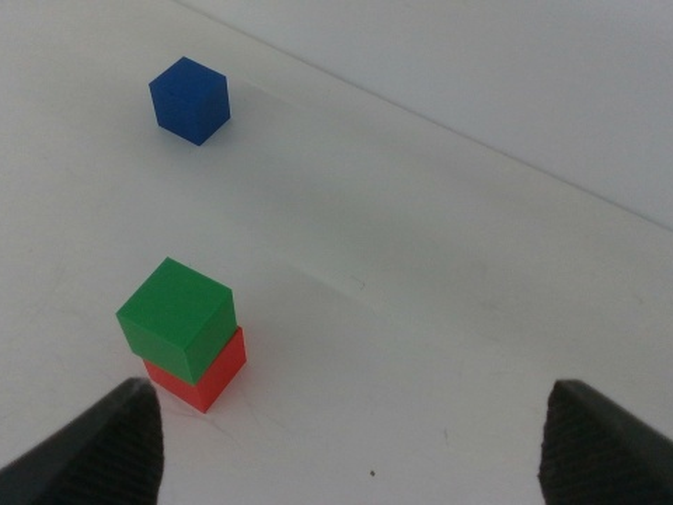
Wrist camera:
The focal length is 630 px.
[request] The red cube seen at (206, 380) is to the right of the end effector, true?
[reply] no
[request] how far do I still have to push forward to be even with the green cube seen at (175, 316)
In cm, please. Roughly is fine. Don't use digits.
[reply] twenty-five centimetres
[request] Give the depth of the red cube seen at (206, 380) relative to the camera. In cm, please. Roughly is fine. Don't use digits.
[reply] forty-three centimetres
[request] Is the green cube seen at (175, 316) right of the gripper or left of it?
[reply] left
